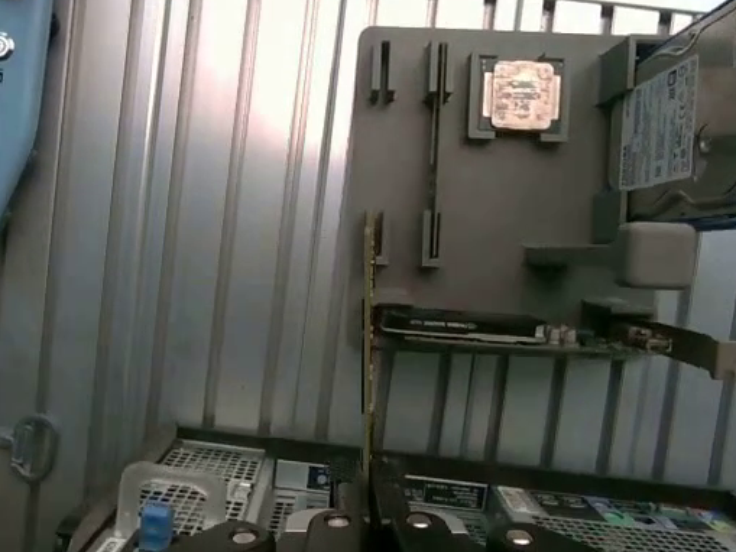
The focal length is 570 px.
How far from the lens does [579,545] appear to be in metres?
0.095

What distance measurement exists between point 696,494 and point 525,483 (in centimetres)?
11.5

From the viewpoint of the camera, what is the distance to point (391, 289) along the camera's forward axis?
383 mm

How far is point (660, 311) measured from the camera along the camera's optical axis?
1.331ft

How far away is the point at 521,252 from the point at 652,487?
0.595 feet

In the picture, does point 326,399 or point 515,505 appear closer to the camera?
point 515,505

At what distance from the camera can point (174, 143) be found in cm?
38.2

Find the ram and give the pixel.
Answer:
[369, 348]

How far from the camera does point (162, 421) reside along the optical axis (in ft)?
1.268

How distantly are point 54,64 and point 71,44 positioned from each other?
18 millimetres

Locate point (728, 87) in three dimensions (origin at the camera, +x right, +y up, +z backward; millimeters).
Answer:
(166, 87, -274)

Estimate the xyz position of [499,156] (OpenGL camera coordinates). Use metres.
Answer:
(0.087, 0.079, -0.387)

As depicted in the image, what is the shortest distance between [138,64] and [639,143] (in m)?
0.326

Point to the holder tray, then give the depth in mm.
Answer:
(503,205), 389 mm

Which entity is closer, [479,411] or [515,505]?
[515,505]

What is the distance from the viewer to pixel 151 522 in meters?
0.229

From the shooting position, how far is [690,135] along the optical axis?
0.299 metres

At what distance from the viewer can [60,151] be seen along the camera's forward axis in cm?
37.7

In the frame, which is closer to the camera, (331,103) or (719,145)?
(719,145)
